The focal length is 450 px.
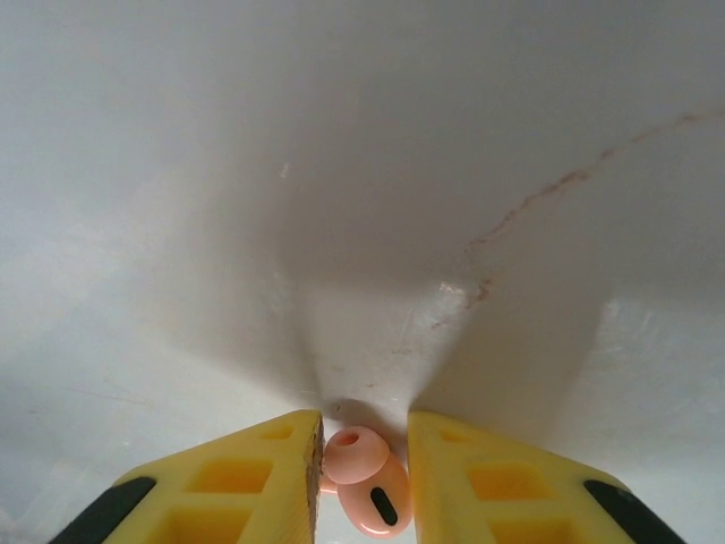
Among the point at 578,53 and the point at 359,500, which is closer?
the point at 578,53

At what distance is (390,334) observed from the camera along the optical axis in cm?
7.6

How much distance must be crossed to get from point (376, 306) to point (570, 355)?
3.1 centimetres

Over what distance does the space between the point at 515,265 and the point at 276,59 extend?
0.04 m

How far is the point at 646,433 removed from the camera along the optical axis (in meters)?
0.07

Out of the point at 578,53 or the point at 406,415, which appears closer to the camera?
the point at 578,53

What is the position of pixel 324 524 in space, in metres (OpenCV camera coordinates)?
(-0.010, 0.071, 0.125)

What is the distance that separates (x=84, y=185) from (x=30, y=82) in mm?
16

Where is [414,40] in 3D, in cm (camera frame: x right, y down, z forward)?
(0.6, -2.6, 4.9)

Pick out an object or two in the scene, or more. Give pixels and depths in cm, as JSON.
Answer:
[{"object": "table", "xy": [341, 170], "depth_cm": 6.1}]

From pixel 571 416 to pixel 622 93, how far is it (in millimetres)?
53

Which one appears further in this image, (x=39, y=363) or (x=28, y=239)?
(x=39, y=363)

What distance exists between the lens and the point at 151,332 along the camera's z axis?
0.306ft

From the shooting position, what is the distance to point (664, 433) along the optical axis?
0.07 meters

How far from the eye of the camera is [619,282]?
2.35 inches

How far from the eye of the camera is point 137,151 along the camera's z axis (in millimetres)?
68

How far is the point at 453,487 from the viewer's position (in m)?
0.06

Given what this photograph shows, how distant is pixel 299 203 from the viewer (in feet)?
0.21
